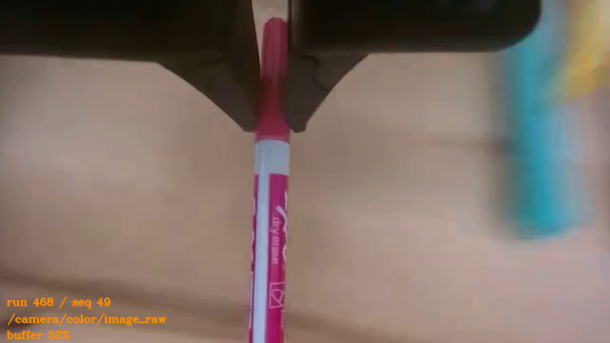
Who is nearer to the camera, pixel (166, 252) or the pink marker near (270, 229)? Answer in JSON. {"answer": "pink marker near (270, 229)"}
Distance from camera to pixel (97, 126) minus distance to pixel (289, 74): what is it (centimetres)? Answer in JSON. {"answer_cm": 6.5}
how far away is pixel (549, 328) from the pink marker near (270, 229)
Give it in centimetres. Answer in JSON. {"answer_cm": 11.6}
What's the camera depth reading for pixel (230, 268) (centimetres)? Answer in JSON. {"answer_cm": 11.9}
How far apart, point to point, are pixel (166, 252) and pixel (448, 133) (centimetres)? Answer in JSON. {"answer_cm": 12.8}
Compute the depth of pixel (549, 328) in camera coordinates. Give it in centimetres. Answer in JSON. {"answer_cm": 11.7}
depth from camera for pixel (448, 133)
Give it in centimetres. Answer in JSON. {"answer_cm": 13.6}
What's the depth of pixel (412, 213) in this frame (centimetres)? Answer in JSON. {"answer_cm": 12.6}
